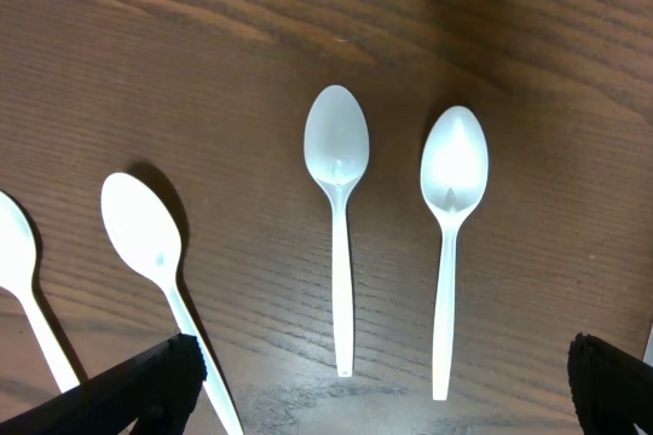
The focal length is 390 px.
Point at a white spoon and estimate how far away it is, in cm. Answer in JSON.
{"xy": [335, 128], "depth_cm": 22.3}
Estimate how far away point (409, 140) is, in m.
0.230
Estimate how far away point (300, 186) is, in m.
0.231
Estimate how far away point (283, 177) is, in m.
0.231
